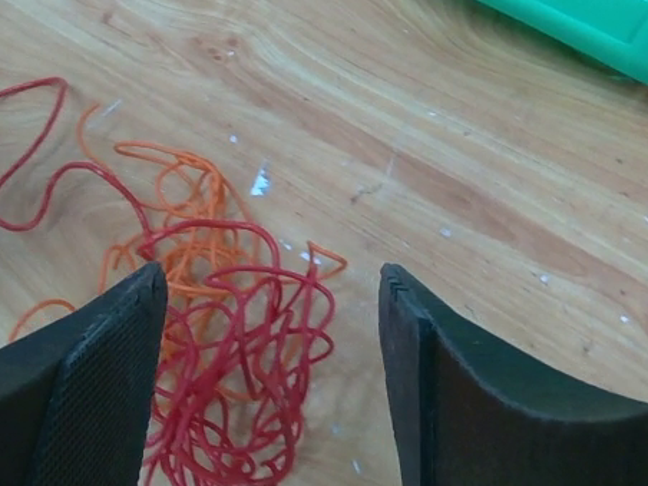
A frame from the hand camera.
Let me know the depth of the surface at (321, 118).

27.5 centimeters

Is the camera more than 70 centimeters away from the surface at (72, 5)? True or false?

false

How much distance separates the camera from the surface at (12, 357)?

8.9 centimeters

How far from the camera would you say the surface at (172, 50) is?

30.6 centimeters

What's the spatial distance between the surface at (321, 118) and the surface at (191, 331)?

10.9 centimeters

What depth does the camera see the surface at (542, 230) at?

24.0 centimeters

